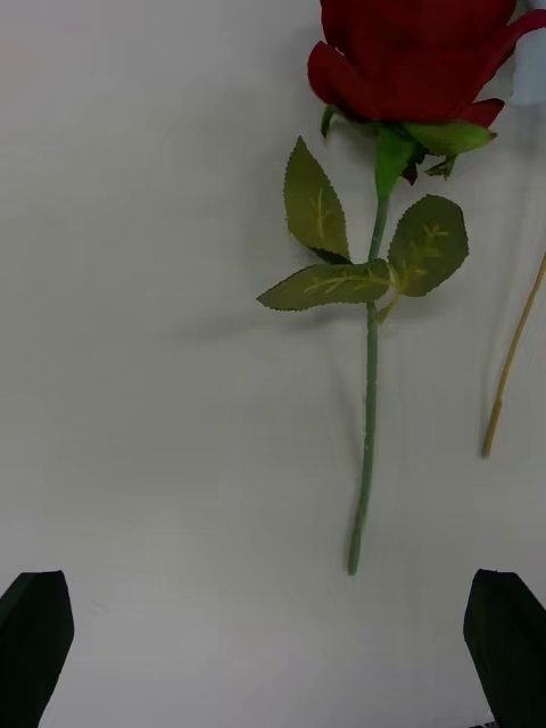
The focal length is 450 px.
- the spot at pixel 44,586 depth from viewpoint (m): 0.094
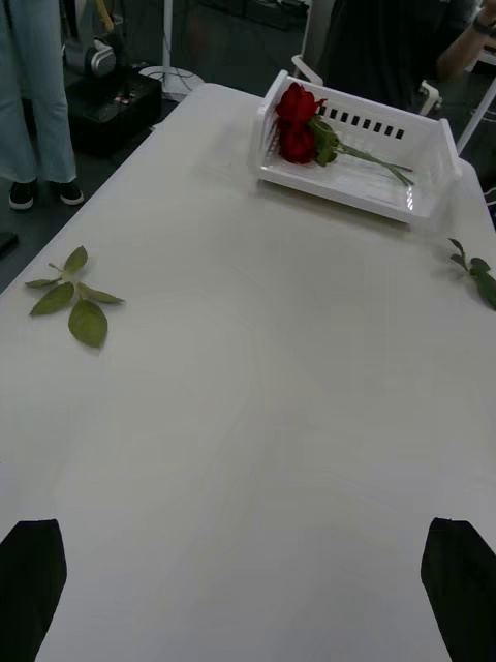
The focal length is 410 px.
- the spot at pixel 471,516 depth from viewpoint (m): 0.423
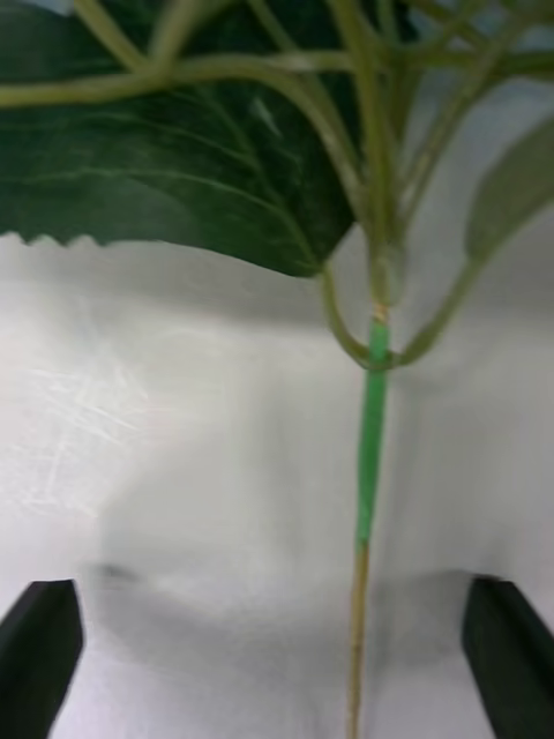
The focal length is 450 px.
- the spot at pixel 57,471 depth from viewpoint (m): 0.109
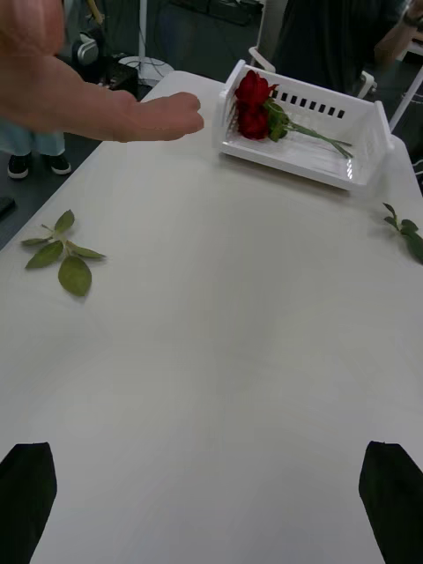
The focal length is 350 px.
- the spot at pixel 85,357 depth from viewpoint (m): 0.415
